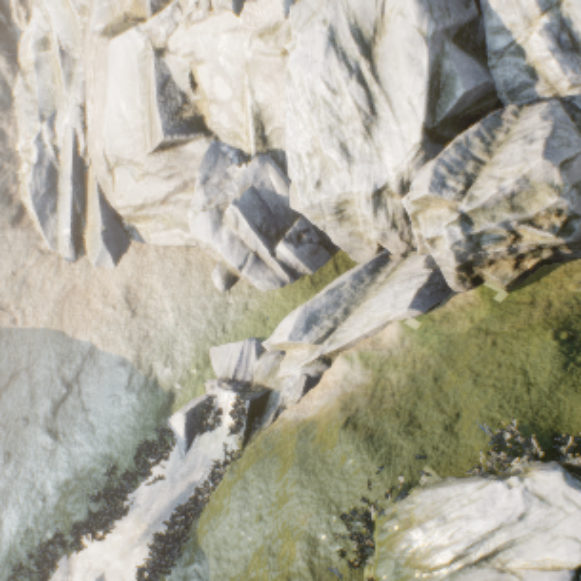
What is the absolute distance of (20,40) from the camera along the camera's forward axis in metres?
30.0

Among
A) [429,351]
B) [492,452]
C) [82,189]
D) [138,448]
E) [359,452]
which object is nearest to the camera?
[492,452]

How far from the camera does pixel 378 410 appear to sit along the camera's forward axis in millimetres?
12440

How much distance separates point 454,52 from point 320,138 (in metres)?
3.52

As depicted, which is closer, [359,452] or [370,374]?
[359,452]

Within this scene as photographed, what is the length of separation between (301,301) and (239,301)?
2.36 m

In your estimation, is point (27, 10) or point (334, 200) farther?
point (27, 10)

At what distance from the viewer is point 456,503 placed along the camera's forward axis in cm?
952

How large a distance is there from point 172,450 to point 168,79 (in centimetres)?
1169

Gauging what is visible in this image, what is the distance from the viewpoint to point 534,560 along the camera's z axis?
8.49m

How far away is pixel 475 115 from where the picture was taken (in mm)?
14073

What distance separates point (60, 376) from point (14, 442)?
271 cm

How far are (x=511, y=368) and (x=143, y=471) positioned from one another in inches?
416

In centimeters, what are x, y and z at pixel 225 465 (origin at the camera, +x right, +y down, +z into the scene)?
(-166, 443, 1518)

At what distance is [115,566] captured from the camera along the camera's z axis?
51.5ft

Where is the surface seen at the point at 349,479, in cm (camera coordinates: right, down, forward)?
(110, 361, 1159)

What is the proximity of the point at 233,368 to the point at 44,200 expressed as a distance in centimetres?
1307

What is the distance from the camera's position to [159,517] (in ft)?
51.7

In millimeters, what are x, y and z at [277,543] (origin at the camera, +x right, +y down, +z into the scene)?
(-286, 5054, 12002)

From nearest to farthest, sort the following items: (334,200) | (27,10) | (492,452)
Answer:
(492,452) < (334,200) < (27,10)

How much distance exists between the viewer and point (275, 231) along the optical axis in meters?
17.7

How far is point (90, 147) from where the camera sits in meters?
23.2

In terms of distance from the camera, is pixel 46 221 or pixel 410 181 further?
pixel 46 221
